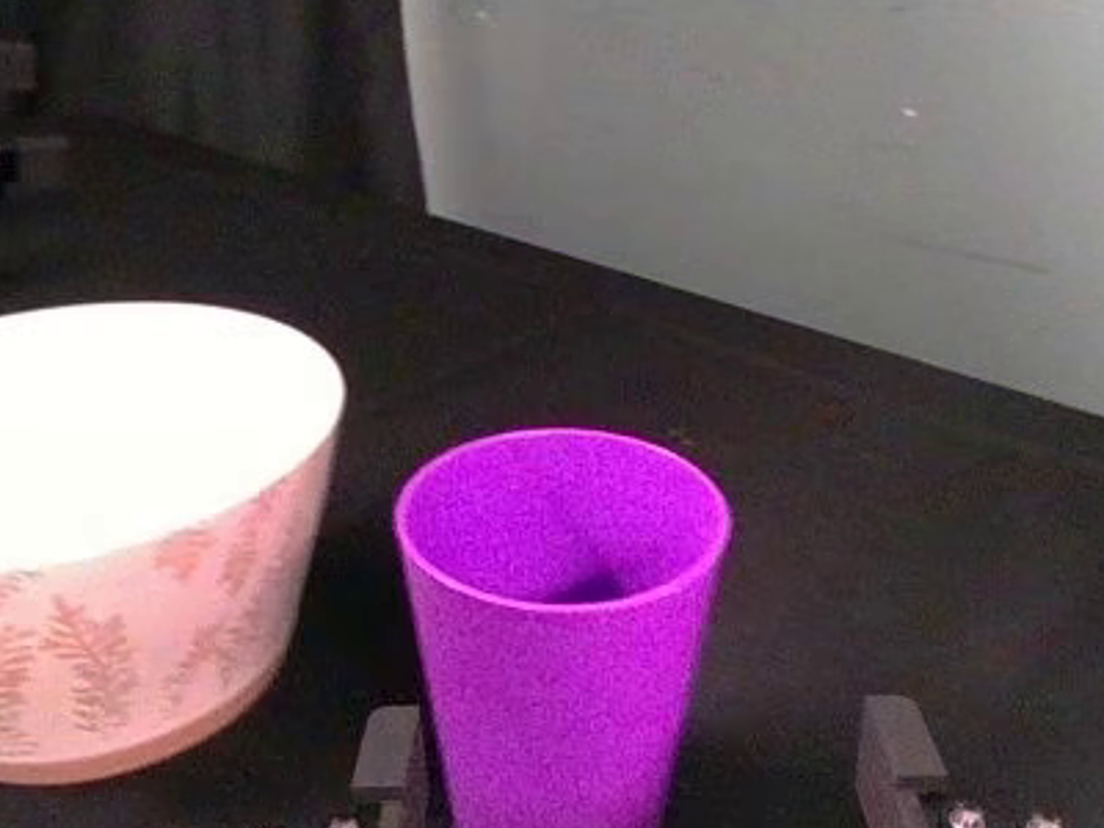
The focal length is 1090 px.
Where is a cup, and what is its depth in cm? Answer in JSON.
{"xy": [558, 545], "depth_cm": 24.9}
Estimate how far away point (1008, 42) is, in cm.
68.7
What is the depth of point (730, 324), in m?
0.50
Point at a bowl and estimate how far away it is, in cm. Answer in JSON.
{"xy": [45, 514], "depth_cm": 31.7}
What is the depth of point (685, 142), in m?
0.87
